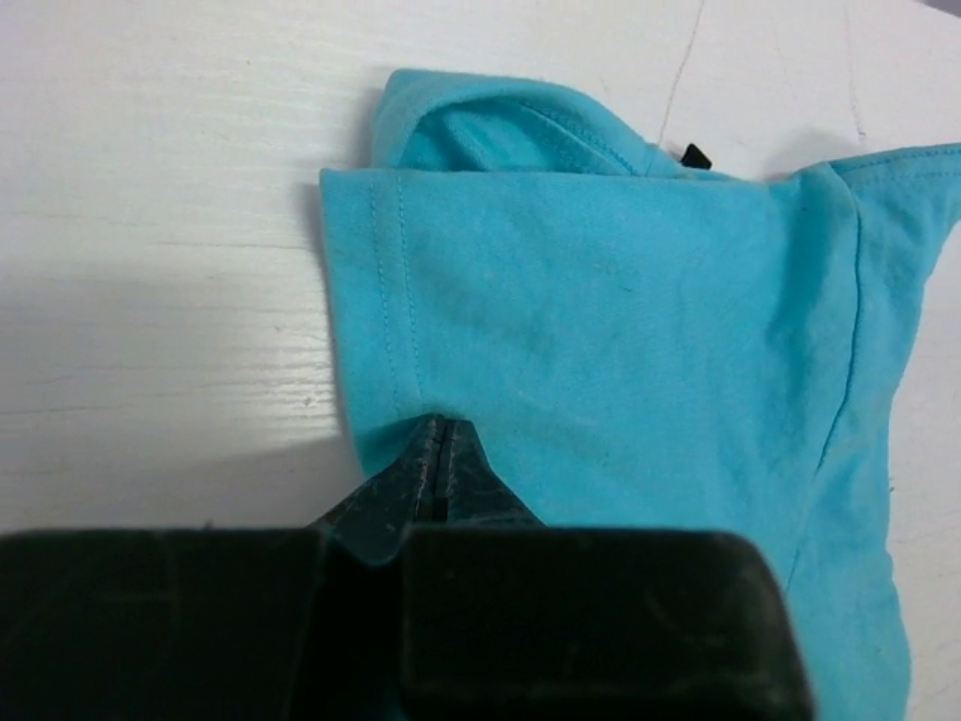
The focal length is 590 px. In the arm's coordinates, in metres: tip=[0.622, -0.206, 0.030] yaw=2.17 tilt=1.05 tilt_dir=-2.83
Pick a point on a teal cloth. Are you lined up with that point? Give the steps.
Teal cloth: pixel (671, 344)
Going straight down, the gripper lands at: (440, 432)
Error right in the picture ~ 0.071 m
Error up in the picture ~ 0.026 m
Picture right, in the arm's axes = (cos(yaw), sin(yaw)) = (cos(2.17), sin(2.17)) = (-0.564, 0.826)
Picture up, in the arm's axes = (-sin(yaw), cos(yaw)) = (-0.826, -0.564)
Move = error right * picture right + error up * picture up = 0.071 * (-0.564, 0.826) + 0.026 * (-0.826, -0.564) = (-0.062, 0.044) m
New position = tip + move = (0.622, -0.206) + (-0.062, 0.044) = (0.560, -0.162) m
Length of the move = sqrt((-0.062)**2 + 0.044**2) = 0.076 m
Lined up (within 0.02 m)? 0.076 >= 0.02, so no
